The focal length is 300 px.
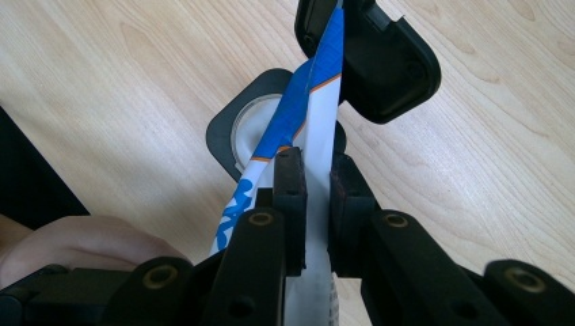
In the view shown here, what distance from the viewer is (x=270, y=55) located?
0.876 feet

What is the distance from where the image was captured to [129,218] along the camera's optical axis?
274 millimetres

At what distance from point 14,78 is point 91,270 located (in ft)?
0.861

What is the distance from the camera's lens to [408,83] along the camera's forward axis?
0.125 m

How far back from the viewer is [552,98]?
0.258 metres

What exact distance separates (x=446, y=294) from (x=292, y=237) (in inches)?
1.53

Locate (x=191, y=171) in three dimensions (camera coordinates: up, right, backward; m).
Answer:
(-0.008, -0.087, -0.271)

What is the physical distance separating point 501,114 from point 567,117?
57 millimetres

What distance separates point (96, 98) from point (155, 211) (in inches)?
4.67

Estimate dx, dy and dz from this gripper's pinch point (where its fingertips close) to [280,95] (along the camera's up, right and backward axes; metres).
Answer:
(0.049, -0.013, -0.074)

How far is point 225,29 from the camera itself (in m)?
0.268

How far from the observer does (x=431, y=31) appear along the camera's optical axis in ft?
0.856

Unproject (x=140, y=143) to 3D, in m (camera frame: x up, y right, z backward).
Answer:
(0.018, -0.136, -0.273)

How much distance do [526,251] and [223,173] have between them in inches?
11.09

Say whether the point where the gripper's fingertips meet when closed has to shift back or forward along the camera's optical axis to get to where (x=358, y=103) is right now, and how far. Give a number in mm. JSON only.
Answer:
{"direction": "forward", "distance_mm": 51}

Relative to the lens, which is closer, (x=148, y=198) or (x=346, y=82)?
(x=346, y=82)

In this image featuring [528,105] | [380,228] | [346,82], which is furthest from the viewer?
[528,105]

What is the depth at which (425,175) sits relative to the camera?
263 millimetres

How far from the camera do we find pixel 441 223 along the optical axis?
26.4cm

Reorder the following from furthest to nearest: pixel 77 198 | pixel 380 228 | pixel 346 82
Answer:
pixel 77 198 > pixel 346 82 > pixel 380 228

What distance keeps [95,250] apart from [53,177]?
0.616 ft

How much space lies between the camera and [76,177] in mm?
276

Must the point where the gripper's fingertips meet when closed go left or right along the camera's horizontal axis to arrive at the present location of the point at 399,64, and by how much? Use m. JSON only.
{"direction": "right", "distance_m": 0.038}

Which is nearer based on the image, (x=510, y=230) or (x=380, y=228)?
(x=380, y=228)

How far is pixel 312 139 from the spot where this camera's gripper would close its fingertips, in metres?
0.022

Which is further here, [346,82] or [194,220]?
[194,220]

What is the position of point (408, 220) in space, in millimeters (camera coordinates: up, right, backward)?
(-14, 31, -74)
